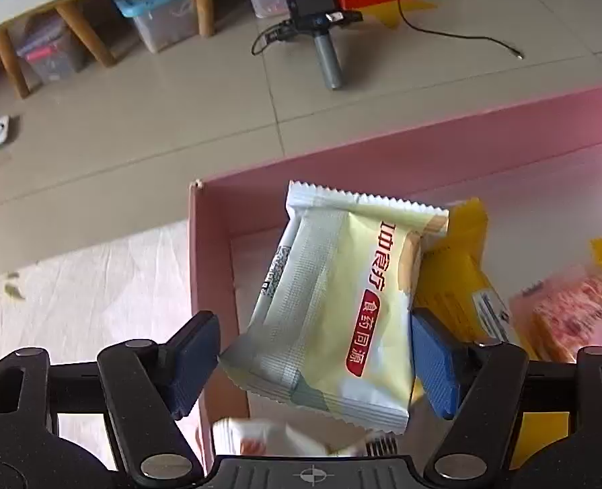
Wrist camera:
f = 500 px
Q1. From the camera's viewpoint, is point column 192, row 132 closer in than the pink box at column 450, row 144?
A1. no

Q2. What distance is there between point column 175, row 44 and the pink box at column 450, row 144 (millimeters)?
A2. roughly 890 millimeters

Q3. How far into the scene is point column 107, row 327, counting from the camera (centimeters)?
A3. roughly 24.1 centimeters

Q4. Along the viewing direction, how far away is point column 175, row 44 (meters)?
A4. roughly 0.966 meters

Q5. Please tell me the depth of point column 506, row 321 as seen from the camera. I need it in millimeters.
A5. roughly 161 millimeters

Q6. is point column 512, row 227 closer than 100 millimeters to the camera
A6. no

